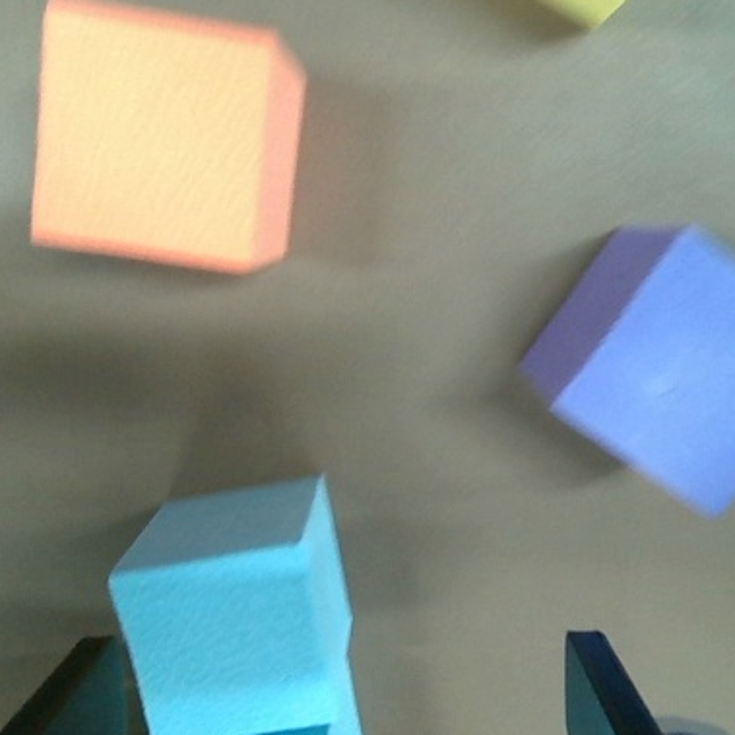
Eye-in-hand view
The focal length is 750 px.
(1) In a mirrored, selfie-style preview of this shot, which way from the purple block seen at (675, 355) is the orange block seen at (167, 128): right or left?
Solution: Right
(2) Suppose the image is mirrored top-to-bottom; is the light blue block seen at (227, 592) then positioned higher in it than the purple block seen at (675, 355)?
Solution: Yes
(3) Which one, the orange block seen at (167, 128) or the purple block seen at (675, 355), is not the rightmost of the two?
Solution: The orange block
(4) With y measured upward from the image's bottom edge, which of the orange block seen at (167, 128) or the light blue block seen at (227, 592) comes first when sorting by y ascending?
Solution: The light blue block
